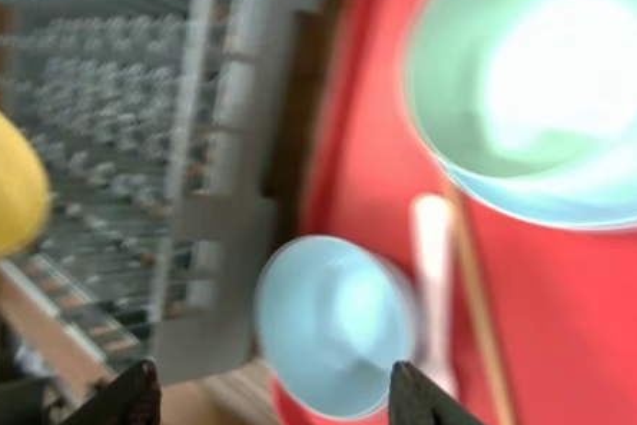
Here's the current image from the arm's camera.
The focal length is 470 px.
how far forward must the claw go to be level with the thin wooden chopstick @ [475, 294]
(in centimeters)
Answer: 16 centimeters
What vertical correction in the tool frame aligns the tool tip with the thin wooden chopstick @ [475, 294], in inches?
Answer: down 4 inches
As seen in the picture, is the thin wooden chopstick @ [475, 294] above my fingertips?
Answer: yes
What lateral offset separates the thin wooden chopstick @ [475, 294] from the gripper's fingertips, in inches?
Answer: right 5 inches
